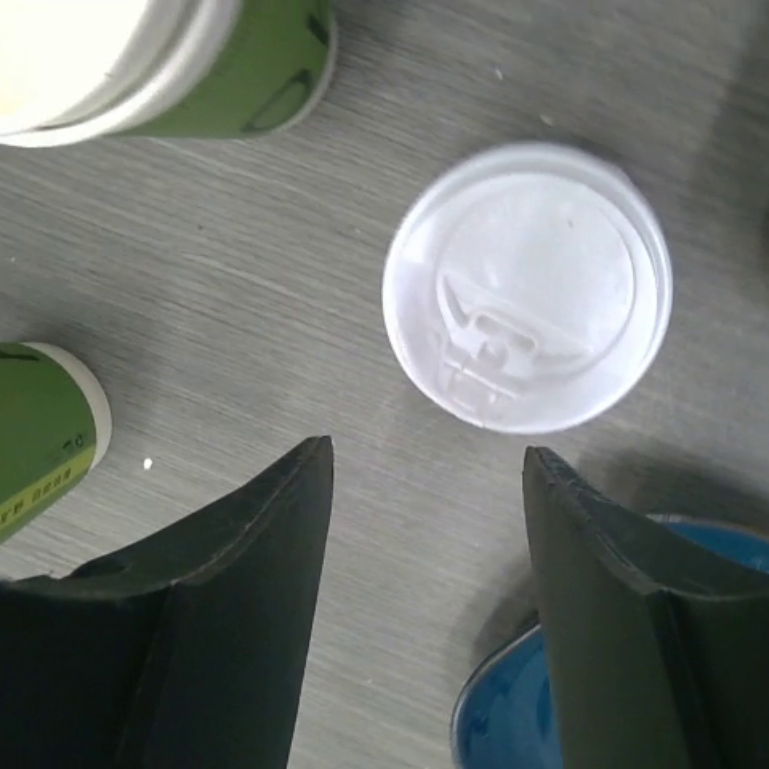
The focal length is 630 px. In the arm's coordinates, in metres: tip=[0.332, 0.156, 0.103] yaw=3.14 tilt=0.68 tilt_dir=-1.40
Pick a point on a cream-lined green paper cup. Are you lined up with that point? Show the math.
Cream-lined green paper cup: pixel (15, 425)
Going straight down, the gripper lands at: (450, 405)
Error right in the picture: about -0.139 m
Error up in the picture: about -0.007 m
Picture right, in the arm's axes = (cos(yaw), sin(yaw)) = (cos(3.14), sin(3.14)) = (-1.000, 0.002)
Picture up, in the arm's axes = (-sin(yaw), cos(yaw)) = (-0.002, -1.000)
Move = error right * picture right + error up * picture up = -0.139 * (-1.000, 0.002) + (-0.007) * (-0.002, -1.000) = (0.139, 0.007) m
Target = tip + move = (0.332, 0.156) + (0.139, 0.007) = (0.471, 0.163) m
Distance to move = sqrt(0.139^2 + 0.007^2) = 0.139 m
Lined up (within 0.02 m)? 0.139 >= 0.02, so no
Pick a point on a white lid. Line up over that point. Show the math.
White lid: pixel (527, 273)
Going straight down, the gripper lands at: (450, 405)
Error right in the picture: about 0.023 m
Error up in the picture: about 0.042 m
Picture right, in the arm's axes = (cos(yaw), sin(yaw)) = (cos(3.14), sin(3.14)) = (-1.000, 0.002)
Picture up, in the arm's axes = (-sin(yaw), cos(yaw)) = (-0.002, -1.000)
Move = error right * picture right + error up * picture up = 0.023 * (-1.000, 0.002) + 0.042 * (-0.002, -1.000) = (-0.023, -0.042) m
Target = tip + move = (0.332, 0.156) + (-0.023, -0.042) = (0.309, 0.114) m
Distance to move = sqrt((-0.023)^2 + (-0.042)^2) = 0.048 m
Already lined up (within 0.02 m)? 0.048 >= 0.02, so no
